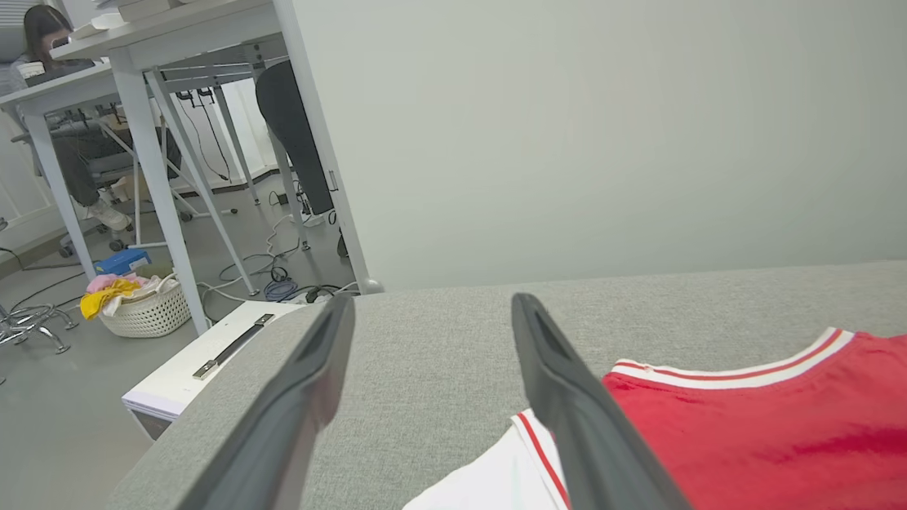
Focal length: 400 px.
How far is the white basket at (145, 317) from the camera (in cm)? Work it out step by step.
Physical size ≈ 12.7 cm
Opposite edges: (139, 299), (153, 337)
Apparent size = √((153 − 139)² + (337 − 299)²) = 40 px
Depth = focal length × physical size ÷ apparent size = 400 × 12.7 ÷ 40 = 127.0 cm
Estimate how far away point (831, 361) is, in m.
0.24
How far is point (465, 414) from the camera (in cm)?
27.6
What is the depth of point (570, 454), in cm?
7.0
